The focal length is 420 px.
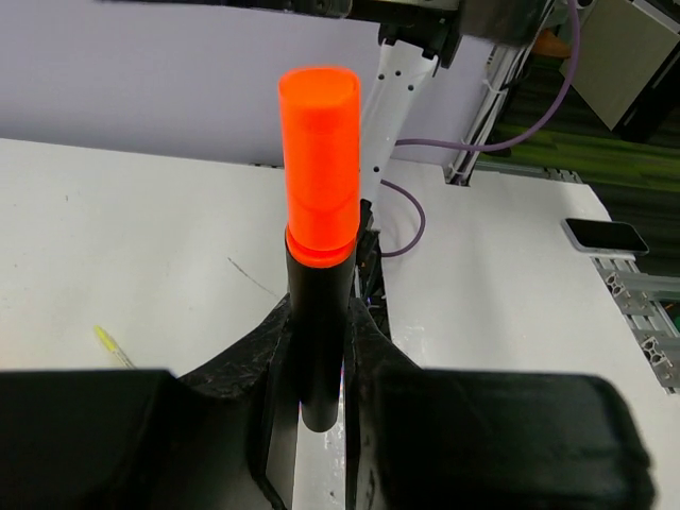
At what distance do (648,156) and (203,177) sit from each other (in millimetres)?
3098

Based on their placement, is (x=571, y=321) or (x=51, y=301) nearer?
(x=51, y=301)

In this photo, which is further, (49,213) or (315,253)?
(49,213)

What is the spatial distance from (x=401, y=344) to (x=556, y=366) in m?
0.217

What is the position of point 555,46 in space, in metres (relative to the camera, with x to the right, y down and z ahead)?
(1.058, -1.045, 2.029)

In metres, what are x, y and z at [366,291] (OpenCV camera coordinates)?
(0.036, 0.046, 0.581)

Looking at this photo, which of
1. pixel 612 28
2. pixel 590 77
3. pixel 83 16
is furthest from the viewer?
pixel 590 77

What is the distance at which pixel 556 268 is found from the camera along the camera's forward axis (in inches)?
27.01

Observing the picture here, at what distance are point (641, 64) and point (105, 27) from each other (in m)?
3.162

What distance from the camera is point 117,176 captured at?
65.6 cm

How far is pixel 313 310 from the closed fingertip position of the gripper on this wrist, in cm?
4.5

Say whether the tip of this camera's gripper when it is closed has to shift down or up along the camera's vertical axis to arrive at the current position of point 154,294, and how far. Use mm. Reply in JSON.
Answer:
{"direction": "down", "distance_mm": 29}

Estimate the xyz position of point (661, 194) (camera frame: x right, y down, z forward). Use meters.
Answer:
(1.899, -0.377, 2.438)

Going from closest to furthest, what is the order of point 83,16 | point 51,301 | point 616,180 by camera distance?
point 51,301 < point 83,16 < point 616,180

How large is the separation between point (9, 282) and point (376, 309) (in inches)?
18.21

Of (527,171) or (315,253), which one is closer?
(315,253)

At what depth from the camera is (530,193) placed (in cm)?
81.0

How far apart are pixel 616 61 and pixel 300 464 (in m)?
3.565

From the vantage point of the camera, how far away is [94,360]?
46.1cm

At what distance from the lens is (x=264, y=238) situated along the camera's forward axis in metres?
0.622

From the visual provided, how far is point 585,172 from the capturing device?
245.3 cm

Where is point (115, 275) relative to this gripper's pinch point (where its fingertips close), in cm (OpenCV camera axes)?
(-28.5, 0.5, 38.8)

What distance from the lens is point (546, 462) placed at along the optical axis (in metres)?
0.030

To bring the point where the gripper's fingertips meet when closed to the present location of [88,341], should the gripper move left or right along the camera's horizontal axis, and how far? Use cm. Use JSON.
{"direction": "left", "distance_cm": 28.2}

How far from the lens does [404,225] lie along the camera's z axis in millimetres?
687

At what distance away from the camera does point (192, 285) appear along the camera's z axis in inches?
21.55

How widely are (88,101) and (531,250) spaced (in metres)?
0.770
